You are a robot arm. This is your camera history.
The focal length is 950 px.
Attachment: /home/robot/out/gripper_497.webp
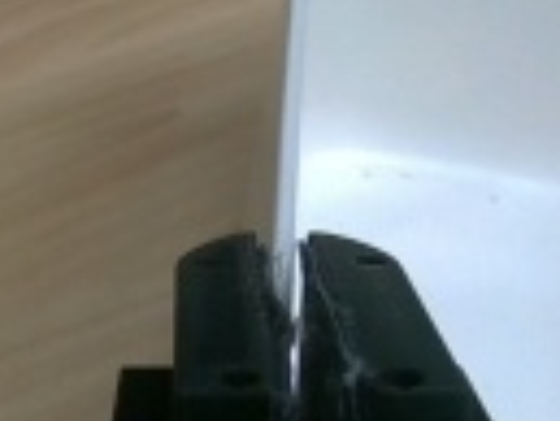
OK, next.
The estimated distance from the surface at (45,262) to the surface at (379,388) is 8.7 in.
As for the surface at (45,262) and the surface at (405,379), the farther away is the surface at (45,262).
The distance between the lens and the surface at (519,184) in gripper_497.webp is 12.2 in.
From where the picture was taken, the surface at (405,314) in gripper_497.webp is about 3.5 in away.
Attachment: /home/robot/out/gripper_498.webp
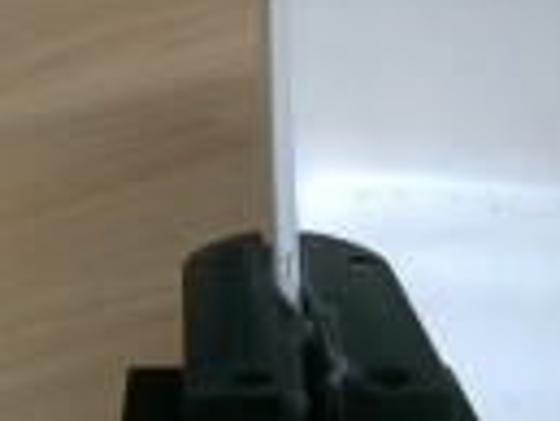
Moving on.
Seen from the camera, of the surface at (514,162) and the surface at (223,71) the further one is the surface at (223,71).
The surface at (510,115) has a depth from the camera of 11.1 in.
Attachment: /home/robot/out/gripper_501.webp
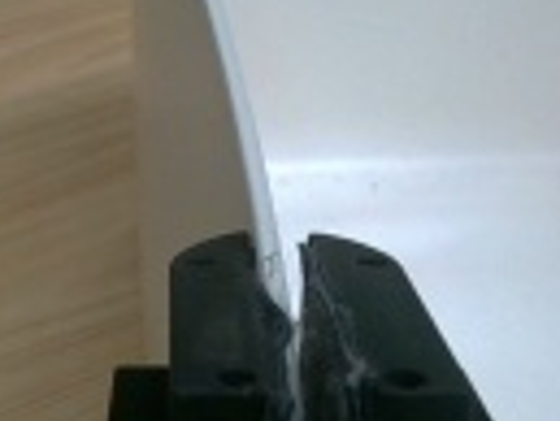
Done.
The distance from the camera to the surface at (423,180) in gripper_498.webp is 11.3 in.
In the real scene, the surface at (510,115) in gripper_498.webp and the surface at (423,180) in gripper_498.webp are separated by 1.2 in, point to point.
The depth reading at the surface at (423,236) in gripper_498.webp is 11.0 in.
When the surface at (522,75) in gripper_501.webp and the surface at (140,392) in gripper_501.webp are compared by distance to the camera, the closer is the surface at (140,392) in gripper_501.webp.
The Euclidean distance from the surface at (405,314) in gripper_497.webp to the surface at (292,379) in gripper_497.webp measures 0.5 in.
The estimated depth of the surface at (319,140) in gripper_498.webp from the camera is 11.0 in.
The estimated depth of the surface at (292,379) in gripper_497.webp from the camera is 3.6 in.
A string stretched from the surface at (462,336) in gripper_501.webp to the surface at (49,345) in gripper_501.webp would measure 4.6 in.
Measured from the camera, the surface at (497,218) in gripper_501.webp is 12.1 in away.
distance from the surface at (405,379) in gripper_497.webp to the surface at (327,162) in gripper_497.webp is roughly 8.9 in
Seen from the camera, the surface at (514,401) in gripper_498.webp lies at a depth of 9.9 in.
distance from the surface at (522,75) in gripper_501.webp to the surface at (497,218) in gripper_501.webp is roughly 1.8 in
